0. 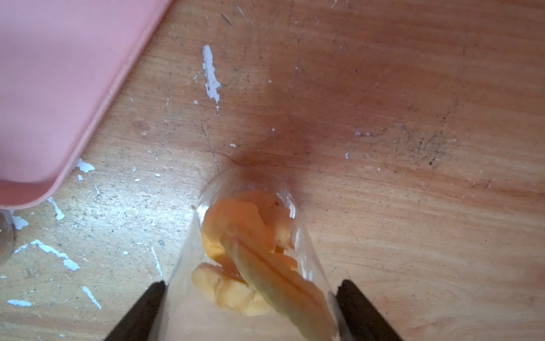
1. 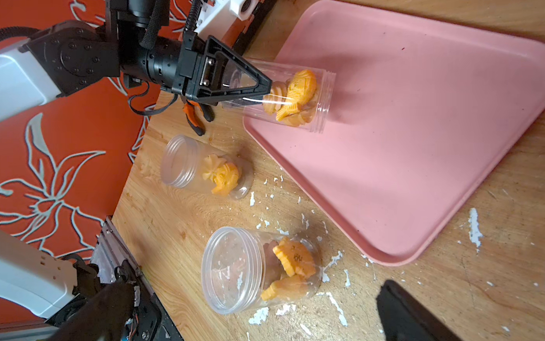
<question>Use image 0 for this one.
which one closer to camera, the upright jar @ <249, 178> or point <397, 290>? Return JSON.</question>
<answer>{"result": "upright jar @ <249, 178>"}</answer>
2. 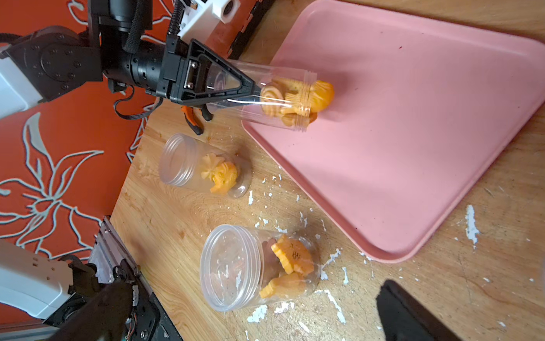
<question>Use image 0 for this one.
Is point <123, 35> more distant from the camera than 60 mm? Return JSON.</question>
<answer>{"result": true}</answer>
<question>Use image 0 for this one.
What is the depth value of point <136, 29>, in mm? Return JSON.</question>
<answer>{"result_mm": 124}</answer>
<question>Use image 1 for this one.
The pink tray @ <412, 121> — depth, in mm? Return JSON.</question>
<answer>{"result_mm": 276}</answer>
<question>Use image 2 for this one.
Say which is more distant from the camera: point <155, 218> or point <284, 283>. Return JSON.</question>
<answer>{"result": "point <155, 218>"}</answer>
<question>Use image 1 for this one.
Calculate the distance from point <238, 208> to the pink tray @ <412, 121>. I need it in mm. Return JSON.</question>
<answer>{"result_mm": 260}</answer>
